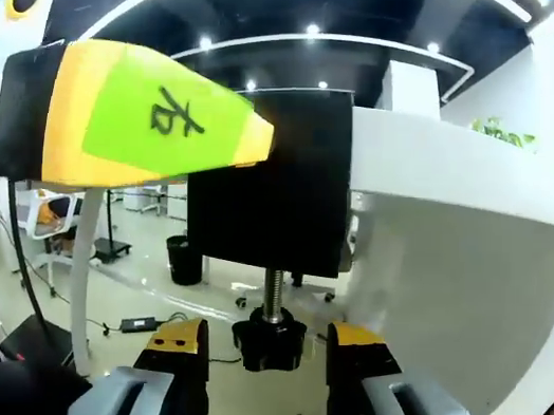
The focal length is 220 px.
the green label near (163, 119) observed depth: 3.7 cm
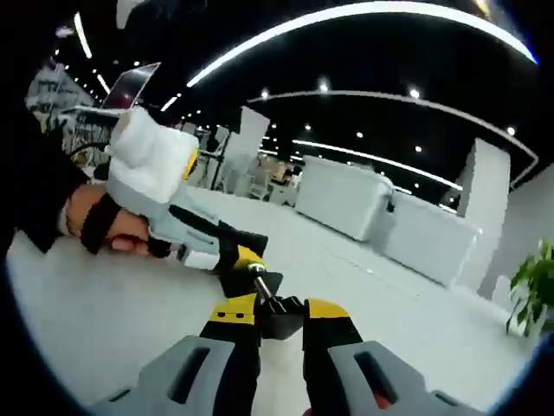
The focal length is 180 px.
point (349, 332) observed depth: 6.5 cm
